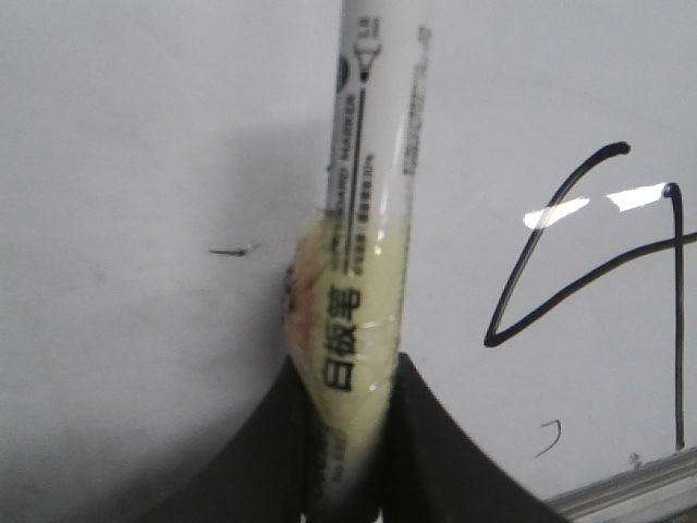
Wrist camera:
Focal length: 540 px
**What's the as-the-crow-flies distance from the marker @ (365,218) to point (445,354)? Use mm. No need to be exact. Digits only.**
93

**What's the range from the camera to the marker @ (365,218)? Use mm. No need to be exact. Digits only.**
94

**Please compare point (63,102) and point (202,475) and say which is nearer to the camera.**
point (202,475)

**Point (315,363) and point (445,354): which of them is farther from the lens?**
point (445,354)

**What's the distance from my viewpoint to point (20,118)? Use mm. No need to be exact. Digits only.**
135

